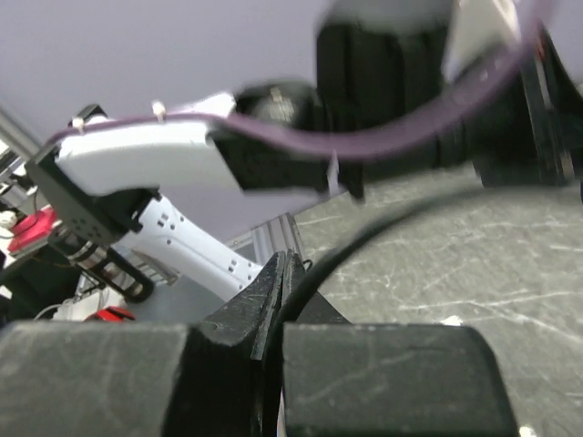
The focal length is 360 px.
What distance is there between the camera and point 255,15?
0.55 metres

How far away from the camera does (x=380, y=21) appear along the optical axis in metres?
0.17

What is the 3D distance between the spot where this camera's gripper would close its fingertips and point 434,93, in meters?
0.12

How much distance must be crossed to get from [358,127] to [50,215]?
2.654ft

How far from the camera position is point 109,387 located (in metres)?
0.03

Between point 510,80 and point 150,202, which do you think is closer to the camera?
point 510,80

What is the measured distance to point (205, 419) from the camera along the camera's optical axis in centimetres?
4.0

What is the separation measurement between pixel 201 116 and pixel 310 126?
0.09m

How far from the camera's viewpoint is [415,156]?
0.742 ft

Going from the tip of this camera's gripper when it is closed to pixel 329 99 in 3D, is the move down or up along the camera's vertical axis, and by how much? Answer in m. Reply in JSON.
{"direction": "up", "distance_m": 0.089}

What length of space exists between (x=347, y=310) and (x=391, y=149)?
17.35 inches

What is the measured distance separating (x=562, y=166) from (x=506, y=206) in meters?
0.44

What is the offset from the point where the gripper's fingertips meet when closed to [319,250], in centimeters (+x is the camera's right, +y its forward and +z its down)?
(4.7, 56.4, 5.0)

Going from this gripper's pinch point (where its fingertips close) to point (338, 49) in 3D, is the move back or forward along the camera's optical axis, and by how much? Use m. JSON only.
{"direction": "forward", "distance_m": 0.039}

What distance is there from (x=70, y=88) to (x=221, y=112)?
17.16 inches

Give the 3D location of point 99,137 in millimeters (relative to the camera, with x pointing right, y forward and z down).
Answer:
(-171, 306, -68)

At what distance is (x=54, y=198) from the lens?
1.151 ft

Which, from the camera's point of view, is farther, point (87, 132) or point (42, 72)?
point (42, 72)

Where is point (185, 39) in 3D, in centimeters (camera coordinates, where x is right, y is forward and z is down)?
(-17.3, 54.5, -27.2)

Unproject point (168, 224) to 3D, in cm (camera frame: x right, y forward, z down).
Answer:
(-15.2, 41.7, 0.9)

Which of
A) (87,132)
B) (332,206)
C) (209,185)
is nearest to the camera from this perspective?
(209,185)

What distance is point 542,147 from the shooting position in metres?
0.22

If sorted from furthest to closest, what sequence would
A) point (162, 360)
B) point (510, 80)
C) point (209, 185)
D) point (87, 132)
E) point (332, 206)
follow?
point (332, 206), point (87, 132), point (209, 185), point (510, 80), point (162, 360)

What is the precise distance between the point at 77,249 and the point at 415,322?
0.62 metres

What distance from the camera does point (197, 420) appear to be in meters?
0.04

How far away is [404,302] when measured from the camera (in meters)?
0.57

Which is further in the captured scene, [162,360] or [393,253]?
[393,253]
